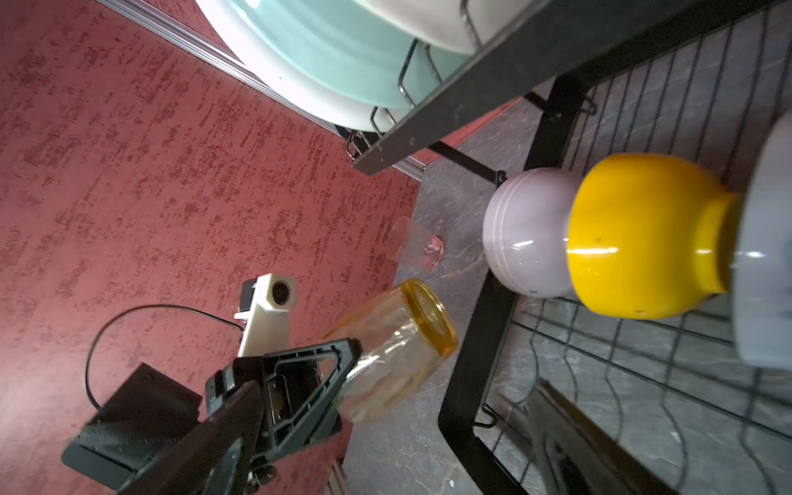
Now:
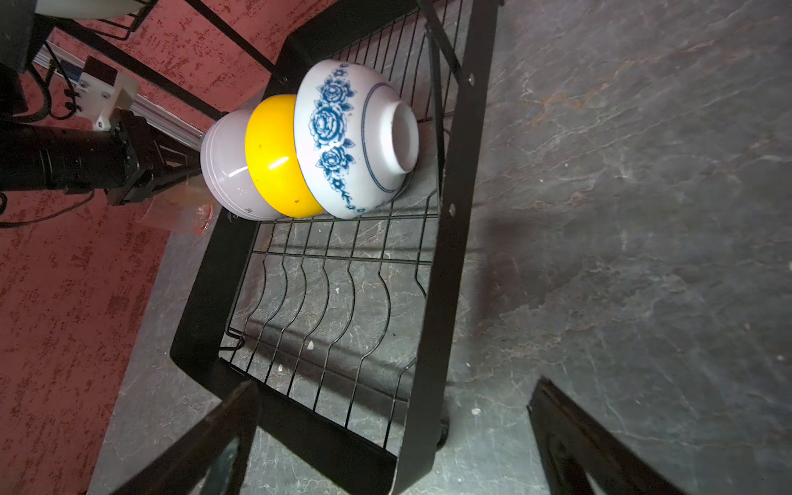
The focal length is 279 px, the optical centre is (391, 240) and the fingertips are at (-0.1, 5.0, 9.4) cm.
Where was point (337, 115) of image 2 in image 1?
out of view
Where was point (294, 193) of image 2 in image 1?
[638, 304]
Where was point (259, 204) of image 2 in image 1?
[550, 288]
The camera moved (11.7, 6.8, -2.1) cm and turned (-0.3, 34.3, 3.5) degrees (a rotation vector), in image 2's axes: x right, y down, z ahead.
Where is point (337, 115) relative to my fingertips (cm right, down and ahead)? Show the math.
Same point in image 1: out of view, so can't triangulate
Estimated depth ≈ 18.1 cm
Right of the camera ≈ -3.5 cm
Down from the camera ≈ -7.7 cm
From the fingertips = (right, down, depth) − fingertips = (-3.5, -7.7, 18.1) − (-0.1, 5.0, 9.4) = (-3.4, -12.7, 8.7) cm
If I closed now, would that point be between the fingertips? no
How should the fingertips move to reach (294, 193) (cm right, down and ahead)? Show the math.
Same point in image 1: (638, 304)
Lens distortion: small
Without the rotation = (638, 304) rotated by (0.3, -34.3, -3.5) degrees = (429, 280)
Disparity in x = 429 − 294 = 135 px
Pixels from centre = 429 − 391 = 38 px
Depth = (focal length × move right − pixels from centre × move ahead) ÷ disparity = (279 × 11.7 − 38 × (-2.1)) ÷ 135 = (3264.3 − (-79.8)) ÷ 135 = 3344.1 ÷ 135 = 24.8 cm
Right of the camera ≈ -8.6 cm
Down from the camera ≈ -4.0 cm
From the fingertips = (right, down, depth) − fingertips = (-8.6, -4.0, 24.8) − (-0.1, 5.0, 9.4) = (-8.5, -9.0, 15.4) cm
If I closed now, would that point be between the fingertips? no
